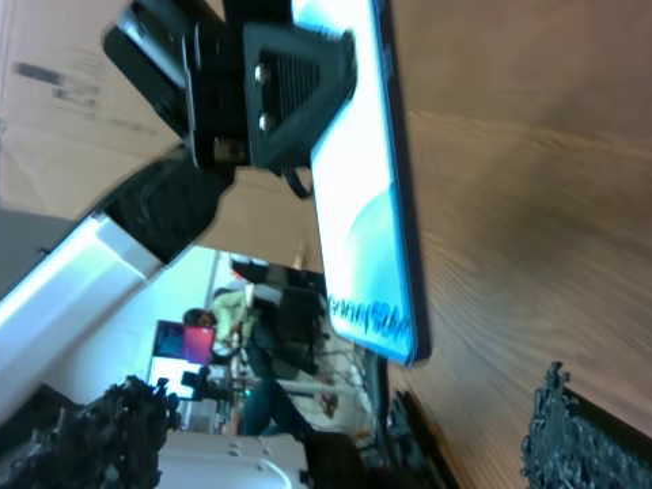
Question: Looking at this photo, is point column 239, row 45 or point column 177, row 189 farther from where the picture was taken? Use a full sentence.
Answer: Of point column 239, row 45 and point column 177, row 189, the one with the larger depth is point column 177, row 189.

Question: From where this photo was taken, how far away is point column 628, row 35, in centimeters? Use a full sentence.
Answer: Looking through the camera, point column 628, row 35 is about 35.2 cm away.

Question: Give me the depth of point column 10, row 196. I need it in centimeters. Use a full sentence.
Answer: The distance between the lens and point column 10, row 196 is 79.4 cm.

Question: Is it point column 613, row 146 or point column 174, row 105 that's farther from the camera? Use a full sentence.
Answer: Comparing point column 174, row 105 and point column 613, row 146, the more distant object is point column 613, row 146.

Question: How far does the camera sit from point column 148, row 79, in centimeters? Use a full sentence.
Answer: The distance between the lens and point column 148, row 79 is 27.5 cm.

